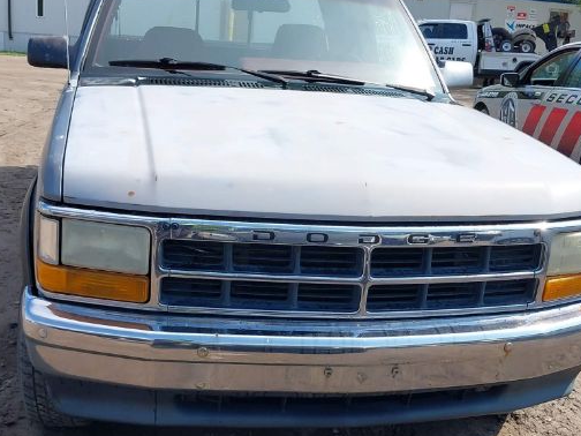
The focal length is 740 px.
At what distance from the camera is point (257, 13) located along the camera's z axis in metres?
3.82

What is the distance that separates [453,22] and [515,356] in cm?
2170

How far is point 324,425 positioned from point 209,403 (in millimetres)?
364

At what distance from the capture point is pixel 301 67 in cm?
359

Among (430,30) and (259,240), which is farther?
(430,30)

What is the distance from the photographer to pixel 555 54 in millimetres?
7518

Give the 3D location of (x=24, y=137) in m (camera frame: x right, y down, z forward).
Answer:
(-3.18, -0.96, 8.91)

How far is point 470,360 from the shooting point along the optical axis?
2.31 metres

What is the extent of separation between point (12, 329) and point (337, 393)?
2170 mm

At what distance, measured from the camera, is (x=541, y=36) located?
28.2m

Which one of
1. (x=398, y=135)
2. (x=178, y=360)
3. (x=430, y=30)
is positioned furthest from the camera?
(x=430, y=30)

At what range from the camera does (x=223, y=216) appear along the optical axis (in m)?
2.14

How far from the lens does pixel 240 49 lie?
365 centimetres

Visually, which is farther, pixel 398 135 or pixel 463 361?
pixel 398 135

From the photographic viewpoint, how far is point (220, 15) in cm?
375

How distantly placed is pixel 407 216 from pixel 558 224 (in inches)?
22.0

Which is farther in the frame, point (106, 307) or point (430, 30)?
point (430, 30)

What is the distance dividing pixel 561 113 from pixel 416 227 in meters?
5.31

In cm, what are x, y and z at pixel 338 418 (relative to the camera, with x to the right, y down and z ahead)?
(15, 63, 232)

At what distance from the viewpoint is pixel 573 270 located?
2.51 m

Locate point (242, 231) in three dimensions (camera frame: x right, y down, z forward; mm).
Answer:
(-138, 38, 2135)

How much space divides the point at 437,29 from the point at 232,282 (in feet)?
72.3

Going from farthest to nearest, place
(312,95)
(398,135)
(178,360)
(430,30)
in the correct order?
(430,30)
(312,95)
(398,135)
(178,360)
